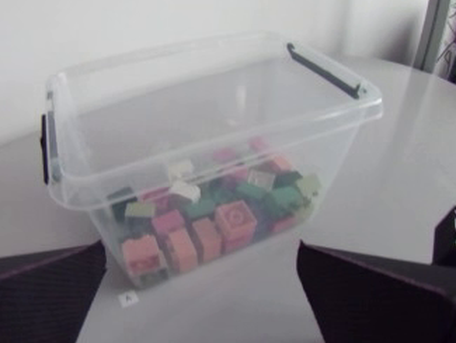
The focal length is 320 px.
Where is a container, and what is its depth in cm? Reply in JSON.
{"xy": [80, 107], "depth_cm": 31.3}
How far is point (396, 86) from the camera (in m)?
0.661
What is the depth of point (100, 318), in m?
0.282
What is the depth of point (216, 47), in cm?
34.9
